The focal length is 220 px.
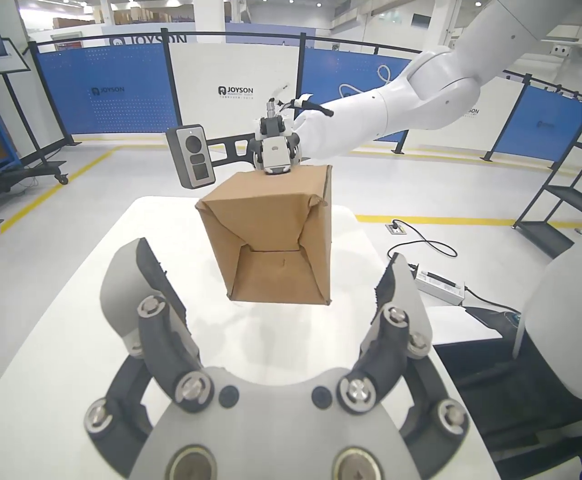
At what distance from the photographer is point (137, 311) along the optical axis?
0.076m

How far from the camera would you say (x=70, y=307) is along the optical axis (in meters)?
0.319

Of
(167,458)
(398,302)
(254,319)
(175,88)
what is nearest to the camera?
(167,458)

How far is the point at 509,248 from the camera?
1.496 meters

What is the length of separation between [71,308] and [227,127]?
9.485 feet

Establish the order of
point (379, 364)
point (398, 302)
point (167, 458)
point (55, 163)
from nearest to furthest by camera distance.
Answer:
point (167, 458), point (379, 364), point (398, 302), point (55, 163)

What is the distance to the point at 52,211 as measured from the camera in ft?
5.066

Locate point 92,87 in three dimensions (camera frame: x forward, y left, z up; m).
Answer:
(2.300, 2.131, 1.805)

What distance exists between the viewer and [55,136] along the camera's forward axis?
8.016 ft

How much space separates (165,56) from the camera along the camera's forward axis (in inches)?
86.43

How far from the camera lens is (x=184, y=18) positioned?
305.6cm

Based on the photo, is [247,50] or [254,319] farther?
[247,50]

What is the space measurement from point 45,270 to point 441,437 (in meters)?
1.700

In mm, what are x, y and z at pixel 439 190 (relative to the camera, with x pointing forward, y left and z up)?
(2147, -1640, 543)

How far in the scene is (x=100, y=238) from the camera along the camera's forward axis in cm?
133.8

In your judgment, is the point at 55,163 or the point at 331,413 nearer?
the point at 331,413

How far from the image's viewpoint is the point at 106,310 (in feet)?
0.241

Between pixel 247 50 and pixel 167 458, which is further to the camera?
pixel 247 50

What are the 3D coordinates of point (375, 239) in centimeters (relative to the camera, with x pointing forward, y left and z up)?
(153.3, -69.3, 3.4)

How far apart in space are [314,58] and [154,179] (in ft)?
7.009

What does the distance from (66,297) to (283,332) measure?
0.354 m

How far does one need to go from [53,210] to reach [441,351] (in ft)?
8.005

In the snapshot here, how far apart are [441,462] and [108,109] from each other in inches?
142.05
